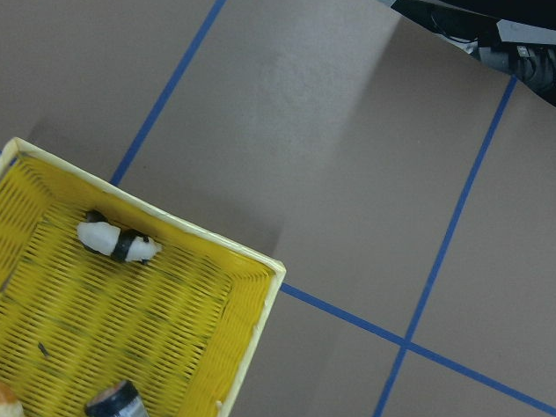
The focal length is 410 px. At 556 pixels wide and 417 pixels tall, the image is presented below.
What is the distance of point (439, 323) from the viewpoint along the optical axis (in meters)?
0.483

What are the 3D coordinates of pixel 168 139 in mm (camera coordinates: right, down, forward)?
(-112, -71, 416)

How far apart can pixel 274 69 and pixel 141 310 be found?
28.2 cm

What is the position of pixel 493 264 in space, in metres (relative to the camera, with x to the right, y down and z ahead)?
(0.258, 0.067, 0.485)

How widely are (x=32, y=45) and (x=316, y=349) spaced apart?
43.3 cm

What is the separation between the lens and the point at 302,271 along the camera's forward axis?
45.4cm

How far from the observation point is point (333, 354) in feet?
1.539

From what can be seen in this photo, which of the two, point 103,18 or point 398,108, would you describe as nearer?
point 103,18

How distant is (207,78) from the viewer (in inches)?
16.44

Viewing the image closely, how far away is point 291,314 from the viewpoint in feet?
1.502

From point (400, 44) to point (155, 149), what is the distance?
0.288 metres

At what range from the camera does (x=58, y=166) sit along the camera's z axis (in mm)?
317

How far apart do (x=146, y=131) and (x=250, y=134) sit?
10.6 cm

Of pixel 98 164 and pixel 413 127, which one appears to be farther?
pixel 413 127

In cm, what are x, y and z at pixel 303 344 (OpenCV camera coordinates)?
(2.9, 15.5, 46.3)

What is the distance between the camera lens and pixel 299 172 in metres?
0.442

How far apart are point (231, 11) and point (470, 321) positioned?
44.4 cm

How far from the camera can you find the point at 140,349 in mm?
408

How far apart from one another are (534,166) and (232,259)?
1.226 feet

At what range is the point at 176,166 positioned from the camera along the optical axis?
41.9 centimetres

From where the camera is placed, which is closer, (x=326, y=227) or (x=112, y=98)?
(x=112, y=98)
